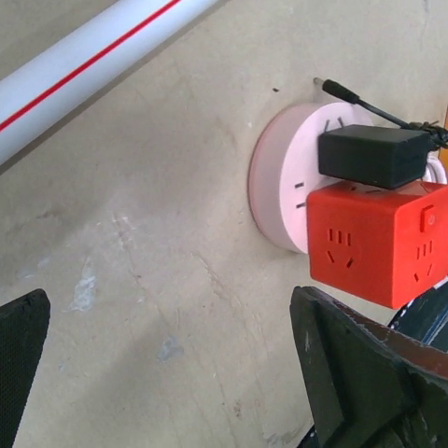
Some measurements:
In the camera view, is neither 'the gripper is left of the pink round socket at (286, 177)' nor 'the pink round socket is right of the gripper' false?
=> Yes
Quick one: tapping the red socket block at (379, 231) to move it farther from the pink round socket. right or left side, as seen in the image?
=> Left
